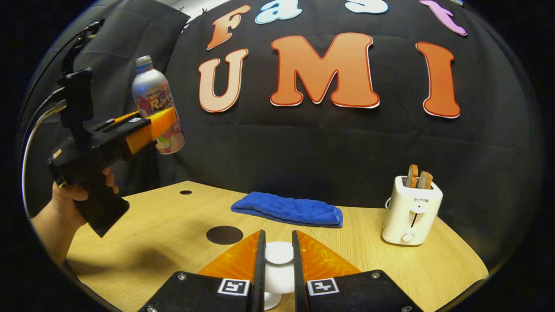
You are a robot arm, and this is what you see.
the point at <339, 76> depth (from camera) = 47 centimeters.
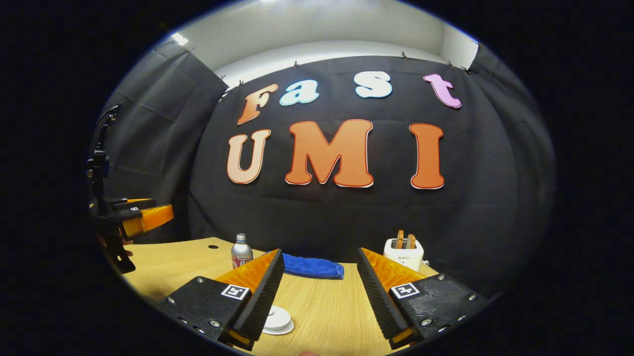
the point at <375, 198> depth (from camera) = 51 centimeters.
